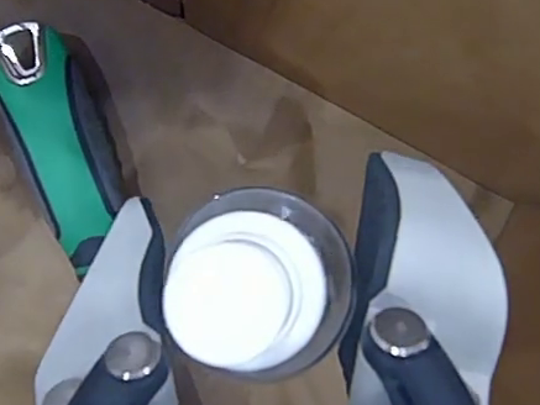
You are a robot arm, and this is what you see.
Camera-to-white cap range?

~9.4 centimeters.

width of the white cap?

~2.6 centimeters.

